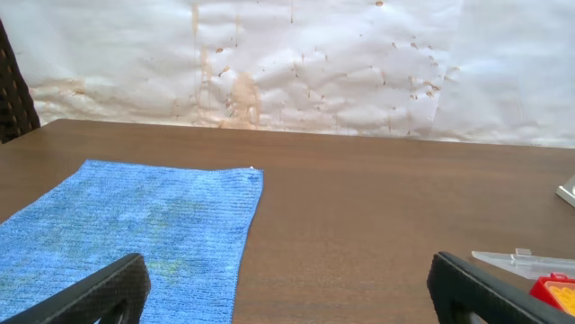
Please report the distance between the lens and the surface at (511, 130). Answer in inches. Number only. 23.7
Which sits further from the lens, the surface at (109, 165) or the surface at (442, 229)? surface at (109, 165)
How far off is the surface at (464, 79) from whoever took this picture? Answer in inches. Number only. 22.1
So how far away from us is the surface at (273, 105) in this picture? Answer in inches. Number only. 24.0
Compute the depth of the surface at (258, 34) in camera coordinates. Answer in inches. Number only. 21.7
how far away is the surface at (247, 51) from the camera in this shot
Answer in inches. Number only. 22.3
